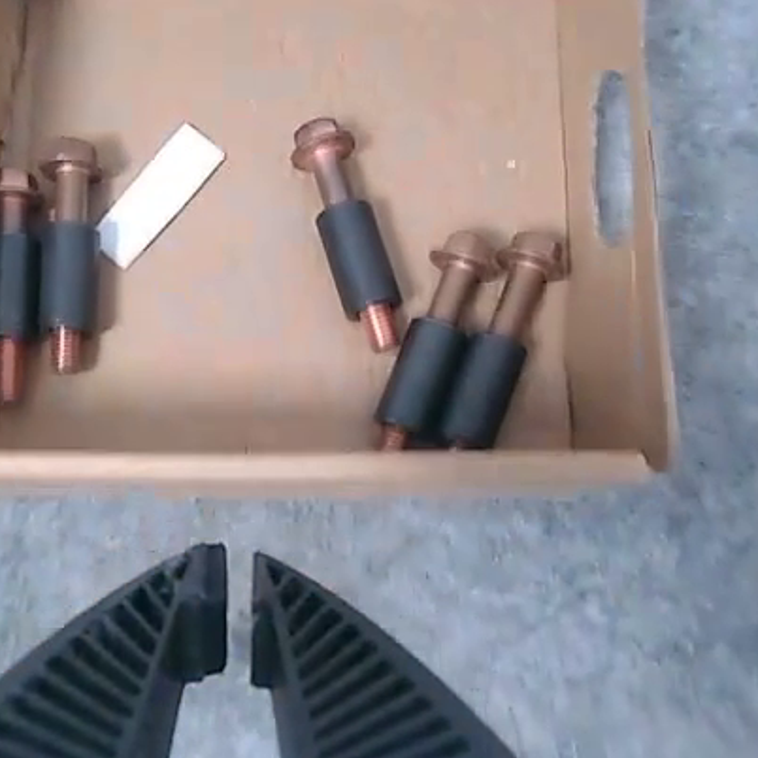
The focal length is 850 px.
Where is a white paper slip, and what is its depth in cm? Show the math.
Pixel: (159, 197)
Opposite edges: (105, 253), (207, 137)
Apparent size = √((207 − 105)² + (253 − 137)²) = 154 px
Physical size ≈ 5.2 cm
Depth = focal length × physical size ÷ apparent size = 850 × 5.2 ÷ 154 = 28.7 cm
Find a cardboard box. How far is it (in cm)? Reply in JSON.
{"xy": [238, 470], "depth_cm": 19.7}
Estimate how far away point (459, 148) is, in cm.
27.7
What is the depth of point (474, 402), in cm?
24.8
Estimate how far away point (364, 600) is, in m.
0.257
